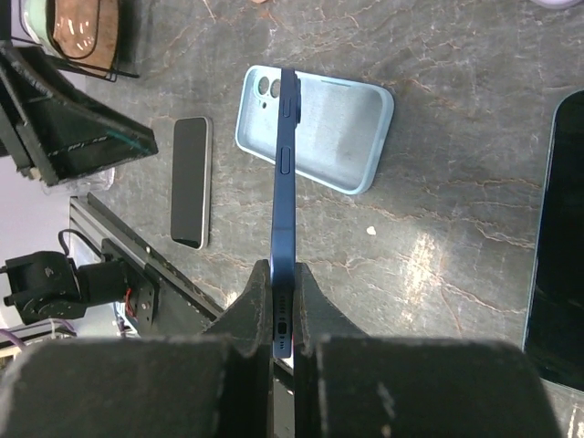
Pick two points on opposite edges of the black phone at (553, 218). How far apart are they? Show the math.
True size ~ 13.4 cm
Edges: (553, 117), (553, 382)
Apparent size = 382 - 117 = 265 px
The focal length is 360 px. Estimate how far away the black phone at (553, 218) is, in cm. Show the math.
Distance from the camera = focal length * true size / apparent size = 360 * 13.4 / 265 = 18.2 cm
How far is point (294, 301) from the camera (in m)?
0.10
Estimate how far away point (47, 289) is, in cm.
44.4
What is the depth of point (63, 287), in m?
0.46
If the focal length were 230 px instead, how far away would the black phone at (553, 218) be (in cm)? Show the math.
Distance from the camera = focal length * true size / apparent size = 230 * 13.4 / 265 = 11.6 cm
